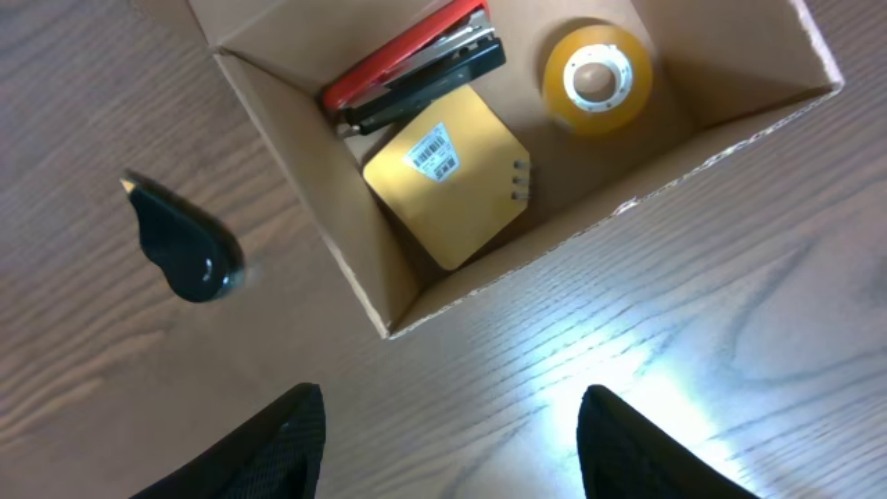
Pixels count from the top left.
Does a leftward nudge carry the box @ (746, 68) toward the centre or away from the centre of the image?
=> Toward the centre.
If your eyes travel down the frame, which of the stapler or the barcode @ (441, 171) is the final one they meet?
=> The barcode.
